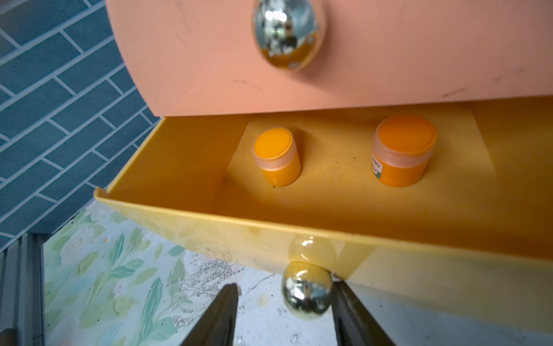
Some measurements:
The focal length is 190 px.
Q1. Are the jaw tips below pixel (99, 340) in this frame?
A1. No.

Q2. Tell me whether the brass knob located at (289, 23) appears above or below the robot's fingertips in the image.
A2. Above.

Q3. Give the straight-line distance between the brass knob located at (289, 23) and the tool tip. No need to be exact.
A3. 10 centimetres.

